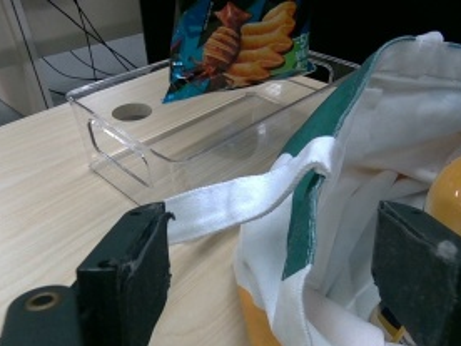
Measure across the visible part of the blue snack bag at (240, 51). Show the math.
Real span ≈ 13.1 cm
Opposite edges: (171, 51), (308, 51)
Span in the image = 308 - 171 = 137 px
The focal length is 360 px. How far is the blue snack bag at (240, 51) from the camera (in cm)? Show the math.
Depth = focal length × real span / span in the image = 360 × 13.1 / 137 = 34.4 cm
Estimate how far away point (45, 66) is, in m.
2.01
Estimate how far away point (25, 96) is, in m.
1.58
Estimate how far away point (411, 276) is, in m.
0.08
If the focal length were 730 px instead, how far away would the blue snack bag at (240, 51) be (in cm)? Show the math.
Depth = focal length × real span / span in the image = 730 × 13.1 / 137 = 69.8 cm
